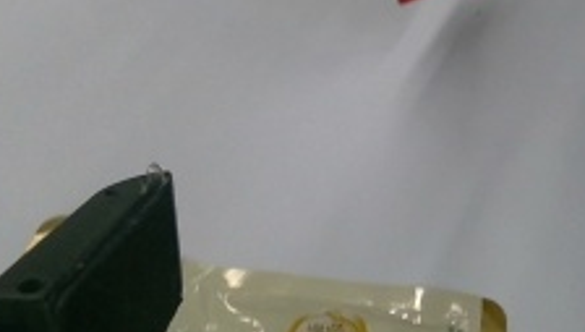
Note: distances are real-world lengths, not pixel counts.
Between point x=11, y=299 and point x=53, y=257, the distance is 9mm.
Out of point x=11, y=299 and point x=317, y=213, the one further from the camera is point x=317, y=213.
The camera sees point x=142, y=100 at a depth of 289mm.
The distance from the camera to point x=233, y=330 is 211mm.
